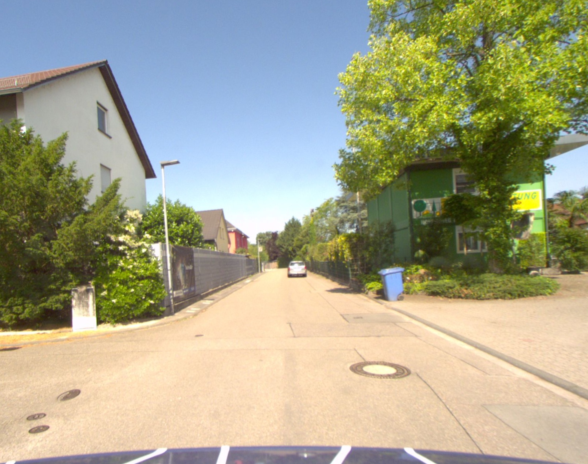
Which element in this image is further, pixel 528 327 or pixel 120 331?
pixel 120 331

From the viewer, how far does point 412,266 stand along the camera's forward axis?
49.9ft

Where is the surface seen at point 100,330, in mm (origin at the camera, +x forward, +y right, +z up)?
(8714, -5264, -2643)

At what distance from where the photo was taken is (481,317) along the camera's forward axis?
8909 mm

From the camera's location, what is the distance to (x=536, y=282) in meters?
12.4

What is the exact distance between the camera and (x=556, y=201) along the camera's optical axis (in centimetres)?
2114

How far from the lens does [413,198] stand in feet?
64.0

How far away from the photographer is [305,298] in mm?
13452

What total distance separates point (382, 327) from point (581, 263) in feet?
47.1

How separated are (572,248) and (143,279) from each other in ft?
59.8

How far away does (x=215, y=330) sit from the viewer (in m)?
8.74

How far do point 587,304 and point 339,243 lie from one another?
13.0 meters

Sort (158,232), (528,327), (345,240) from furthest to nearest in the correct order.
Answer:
(345,240), (158,232), (528,327)

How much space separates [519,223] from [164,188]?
37.4 feet

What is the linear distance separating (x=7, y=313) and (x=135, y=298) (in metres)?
3.29

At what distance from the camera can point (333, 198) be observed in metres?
79.6

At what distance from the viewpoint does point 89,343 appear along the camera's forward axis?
24.8 ft

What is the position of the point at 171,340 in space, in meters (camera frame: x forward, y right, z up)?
(7.65, -2.84, -2.49)

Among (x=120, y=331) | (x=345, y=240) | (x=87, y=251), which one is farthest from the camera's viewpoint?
(x=345, y=240)

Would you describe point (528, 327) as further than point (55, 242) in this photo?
No

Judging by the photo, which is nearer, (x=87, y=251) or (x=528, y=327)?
(x=528, y=327)

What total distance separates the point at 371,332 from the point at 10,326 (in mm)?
8837

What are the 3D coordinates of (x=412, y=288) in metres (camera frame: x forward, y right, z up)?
(13.56, 3.98, -2.07)
